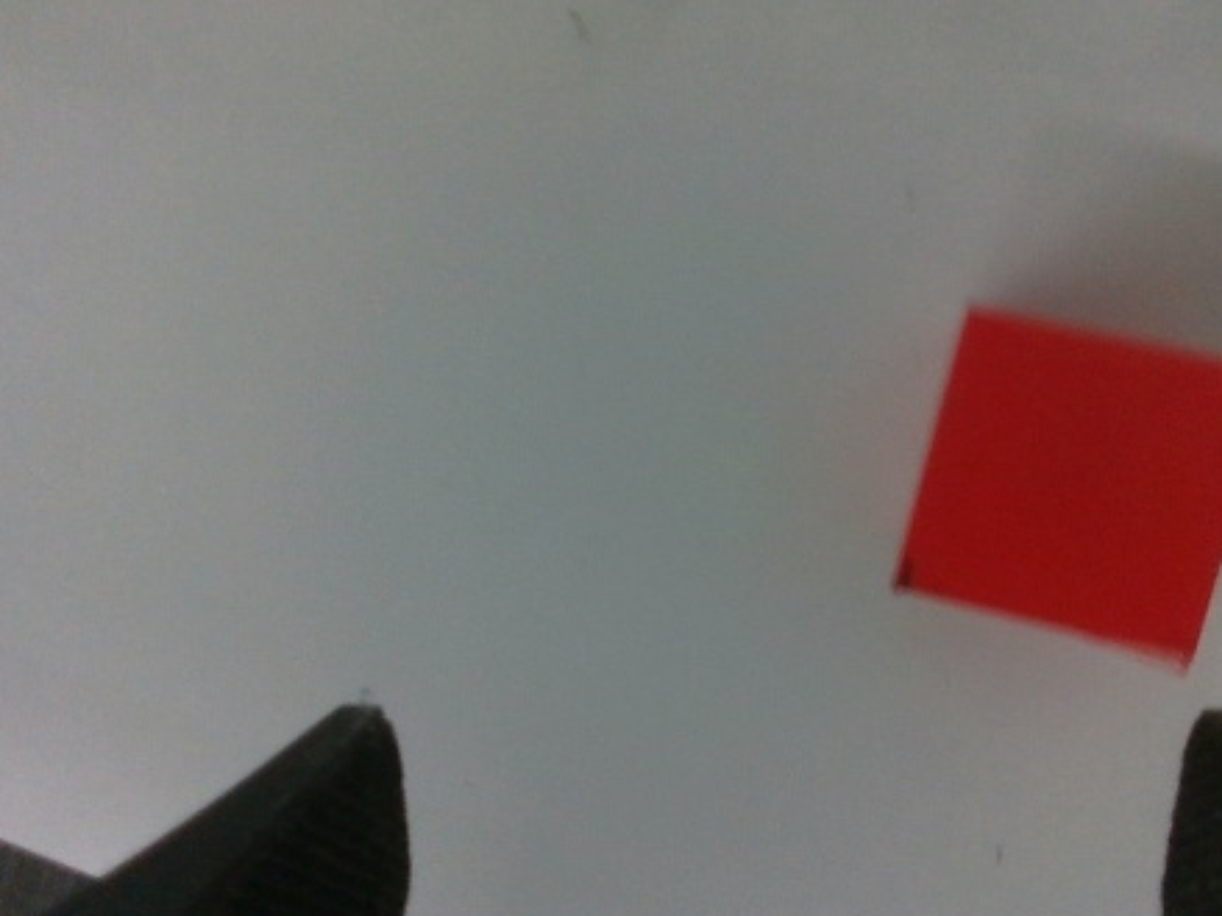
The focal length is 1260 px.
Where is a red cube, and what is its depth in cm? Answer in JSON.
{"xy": [1084, 483], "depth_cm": 19.9}
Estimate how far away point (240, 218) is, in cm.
27.7
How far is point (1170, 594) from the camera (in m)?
0.198
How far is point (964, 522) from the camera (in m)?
0.202
